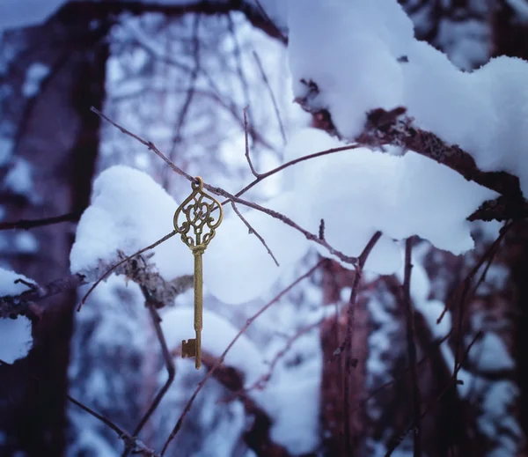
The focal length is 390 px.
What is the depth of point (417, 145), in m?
0.164
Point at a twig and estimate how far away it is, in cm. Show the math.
Pixel: (250, 186)
Edges: (91, 109), (355, 260)
Size in the image = √((355 − 91)² + (260 − 109)²) = 304 px
True size ≈ 12.6 cm
Distance from the camera = focal length × true size / size in the image = 390 × 12.6 / 304 = 16.2 cm
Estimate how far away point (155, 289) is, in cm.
19.3
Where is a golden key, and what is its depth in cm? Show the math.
Pixel: (197, 245)
Edges: (195, 366), (199, 176)
Size in the image = √((199 − 195)² + (366 − 176)²) = 190 px
True size ≈ 8.1 cm
Distance from the camera = focal length × true size / size in the image = 390 × 8.1 / 190 = 16.6 cm
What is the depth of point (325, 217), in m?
0.190
